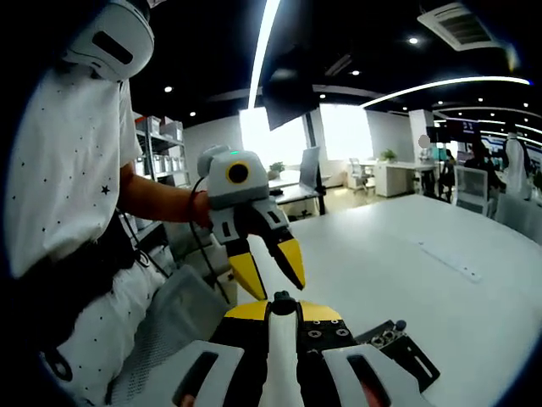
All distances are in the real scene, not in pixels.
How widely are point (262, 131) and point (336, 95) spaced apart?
245.8 cm

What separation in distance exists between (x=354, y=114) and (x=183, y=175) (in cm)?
488.5

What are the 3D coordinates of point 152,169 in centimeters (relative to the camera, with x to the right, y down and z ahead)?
(-141.1, -52.6, 159.6)

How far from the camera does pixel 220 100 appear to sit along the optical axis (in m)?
3.39

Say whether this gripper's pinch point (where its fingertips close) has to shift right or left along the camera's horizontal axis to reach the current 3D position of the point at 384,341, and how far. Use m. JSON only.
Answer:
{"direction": "right", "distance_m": 0.156}

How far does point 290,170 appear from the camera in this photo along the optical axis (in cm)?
447.9

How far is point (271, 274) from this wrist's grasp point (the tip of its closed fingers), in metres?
0.39

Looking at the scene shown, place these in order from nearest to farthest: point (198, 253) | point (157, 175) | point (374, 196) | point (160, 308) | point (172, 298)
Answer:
point (160, 308), point (172, 298), point (198, 253), point (157, 175), point (374, 196)

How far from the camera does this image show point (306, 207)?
1352 millimetres

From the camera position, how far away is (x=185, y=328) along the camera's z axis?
245mm

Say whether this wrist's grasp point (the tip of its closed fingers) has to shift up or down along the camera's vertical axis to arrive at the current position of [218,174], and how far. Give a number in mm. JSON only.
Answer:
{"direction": "up", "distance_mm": 109}

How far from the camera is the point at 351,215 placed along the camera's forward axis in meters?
0.84

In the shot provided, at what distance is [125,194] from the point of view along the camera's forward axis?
0.28 m

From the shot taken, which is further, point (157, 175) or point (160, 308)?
point (157, 175)

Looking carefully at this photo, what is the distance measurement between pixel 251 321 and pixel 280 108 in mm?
1156

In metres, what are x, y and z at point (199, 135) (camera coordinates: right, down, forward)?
(-2.117, -2.146, 4.083)

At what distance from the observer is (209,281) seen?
120.8cm

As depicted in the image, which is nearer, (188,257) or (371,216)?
(371,216)

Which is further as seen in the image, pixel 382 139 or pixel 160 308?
pixel 382 139

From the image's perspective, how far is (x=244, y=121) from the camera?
415.6cm

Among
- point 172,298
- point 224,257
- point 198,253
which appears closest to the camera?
point 172,298

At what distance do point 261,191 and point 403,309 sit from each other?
370 mm

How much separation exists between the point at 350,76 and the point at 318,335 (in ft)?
16.33

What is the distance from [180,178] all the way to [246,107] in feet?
8.57

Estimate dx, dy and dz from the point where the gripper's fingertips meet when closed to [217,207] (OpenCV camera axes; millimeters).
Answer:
(-81, -73, 89)

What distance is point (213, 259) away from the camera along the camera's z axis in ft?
4.47

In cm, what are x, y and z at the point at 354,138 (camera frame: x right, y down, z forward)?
(221.7, -229.5, 464.0)
